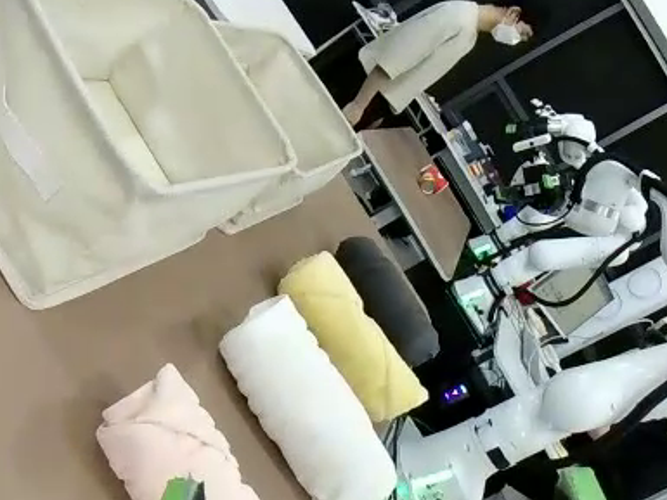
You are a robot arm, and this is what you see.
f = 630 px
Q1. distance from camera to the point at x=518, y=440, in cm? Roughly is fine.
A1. 100 cm

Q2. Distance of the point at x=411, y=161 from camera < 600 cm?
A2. yes

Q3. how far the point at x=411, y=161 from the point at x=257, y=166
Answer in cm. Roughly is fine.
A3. 190 cm

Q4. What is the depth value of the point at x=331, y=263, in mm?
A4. 726 mm

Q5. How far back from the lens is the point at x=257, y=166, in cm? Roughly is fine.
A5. 63 cm

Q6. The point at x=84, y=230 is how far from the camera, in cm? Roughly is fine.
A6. 38 cm

